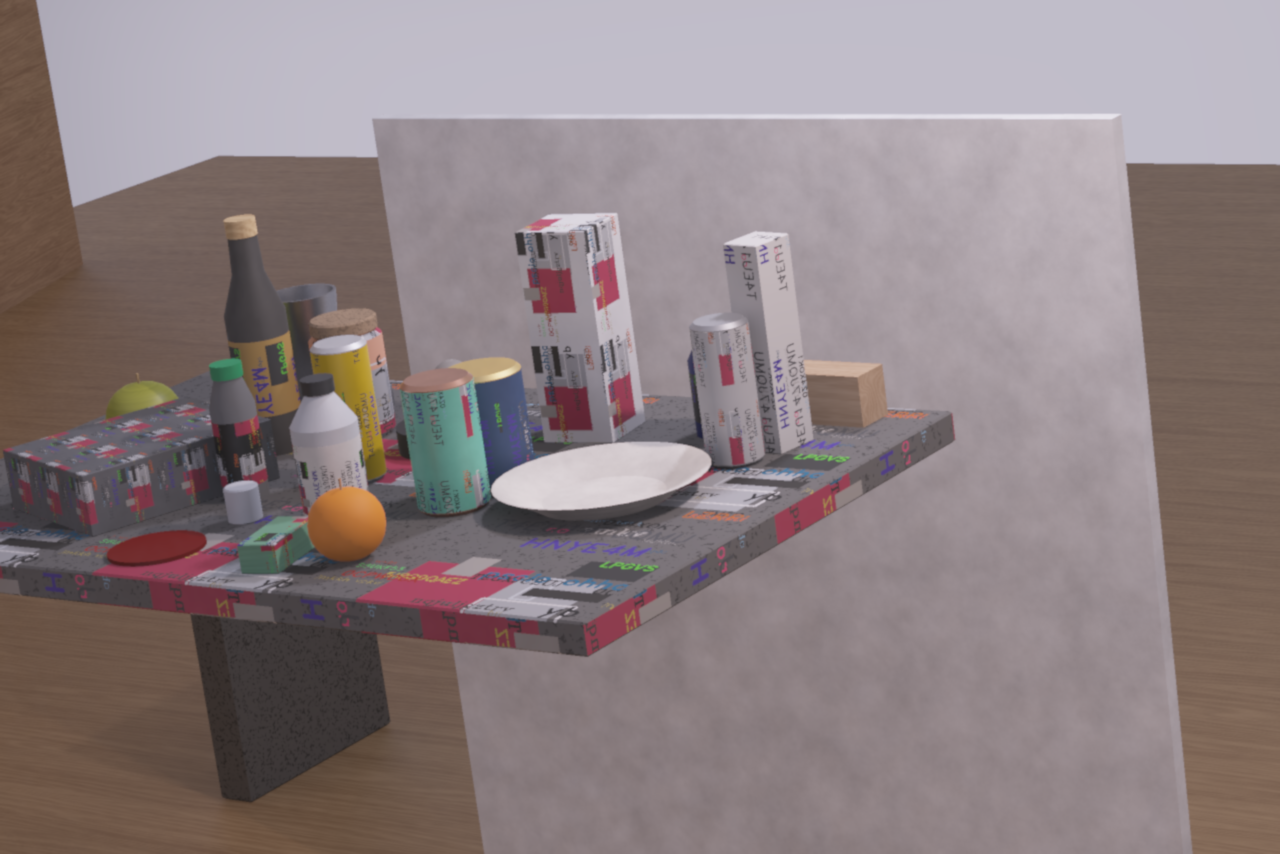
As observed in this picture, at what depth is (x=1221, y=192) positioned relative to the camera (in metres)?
7.694

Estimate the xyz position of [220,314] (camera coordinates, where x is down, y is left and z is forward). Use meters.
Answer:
(-0.246, 0.918, 7.827)

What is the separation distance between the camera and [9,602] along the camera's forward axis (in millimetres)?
5950

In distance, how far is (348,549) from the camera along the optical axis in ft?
10.076

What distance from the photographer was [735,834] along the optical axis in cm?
405.9

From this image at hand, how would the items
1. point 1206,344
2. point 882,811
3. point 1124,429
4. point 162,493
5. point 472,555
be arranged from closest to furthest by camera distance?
point 472,555
point 162,493
point 1124,429
point 882,811
point 1206,344

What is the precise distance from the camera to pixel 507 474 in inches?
126.50

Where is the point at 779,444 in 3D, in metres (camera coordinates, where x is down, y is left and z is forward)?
(0.016, -0.126, 3.240)

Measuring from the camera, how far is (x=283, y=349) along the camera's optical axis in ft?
11.318

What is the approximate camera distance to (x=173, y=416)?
3.427 meters

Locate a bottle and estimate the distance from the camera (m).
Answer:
(236,427), 3.300 m

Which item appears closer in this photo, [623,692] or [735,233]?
[735,233]

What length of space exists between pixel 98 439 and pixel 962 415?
0.910m

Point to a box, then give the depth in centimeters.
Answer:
(275,546), 308.4 centimeters

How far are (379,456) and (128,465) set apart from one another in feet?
0.759

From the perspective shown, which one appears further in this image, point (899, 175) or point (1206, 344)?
point (1206, 344)

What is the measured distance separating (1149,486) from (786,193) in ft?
1.622

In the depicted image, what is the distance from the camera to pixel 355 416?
10.453 ft

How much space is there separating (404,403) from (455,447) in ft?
0.198
